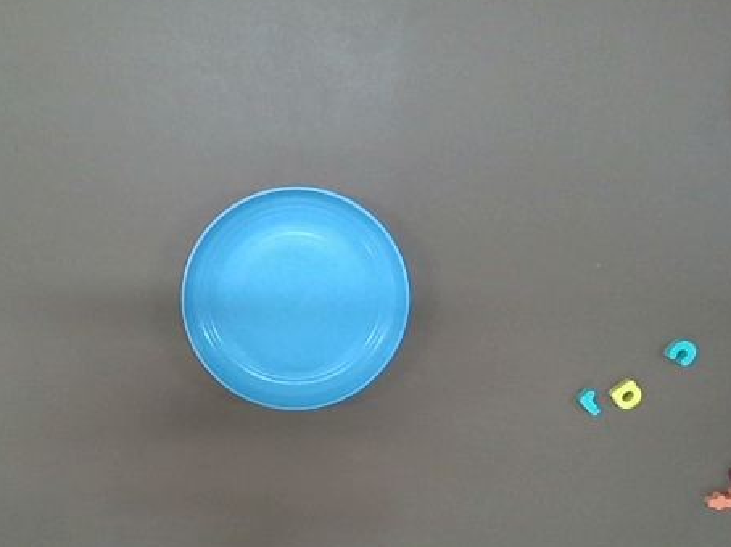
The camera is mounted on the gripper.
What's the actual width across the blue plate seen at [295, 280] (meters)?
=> 0.196 m
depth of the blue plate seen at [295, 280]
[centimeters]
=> 55.5 cm
